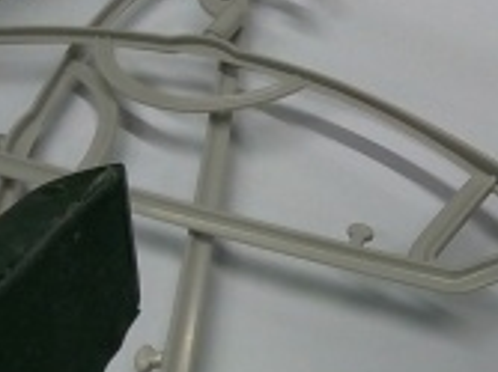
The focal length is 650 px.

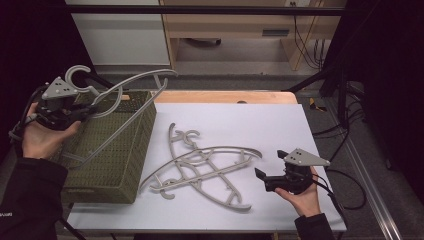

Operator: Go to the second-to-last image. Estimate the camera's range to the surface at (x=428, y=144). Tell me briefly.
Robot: 29.4 cm from the camera.
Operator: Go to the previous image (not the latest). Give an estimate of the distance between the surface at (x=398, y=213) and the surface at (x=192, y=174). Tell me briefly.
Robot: Just about 9.7 cm.
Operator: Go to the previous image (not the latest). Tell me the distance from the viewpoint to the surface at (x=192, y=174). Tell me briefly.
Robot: Maybe 30.8 cm.
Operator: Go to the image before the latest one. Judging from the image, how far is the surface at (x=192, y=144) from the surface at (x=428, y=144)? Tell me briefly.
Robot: I get 11.3 cm.
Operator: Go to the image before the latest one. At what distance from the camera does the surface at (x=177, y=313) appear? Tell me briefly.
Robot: Maybe 24.7 cm.
